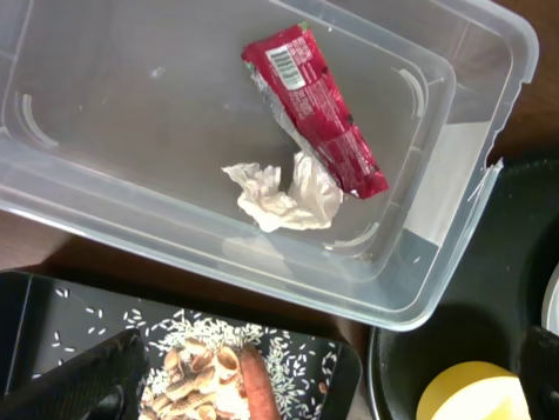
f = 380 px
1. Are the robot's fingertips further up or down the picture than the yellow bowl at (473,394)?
Up.
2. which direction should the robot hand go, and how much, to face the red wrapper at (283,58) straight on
37 mm left and 52 mm up.
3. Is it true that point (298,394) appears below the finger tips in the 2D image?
Yes.
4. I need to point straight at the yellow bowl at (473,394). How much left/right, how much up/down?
111 mm right and 192 mm down.
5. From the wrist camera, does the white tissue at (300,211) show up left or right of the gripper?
Left.
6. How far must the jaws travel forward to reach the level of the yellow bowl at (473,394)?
138 mm.
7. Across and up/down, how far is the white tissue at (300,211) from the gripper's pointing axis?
25 mm left and 47 mm down.
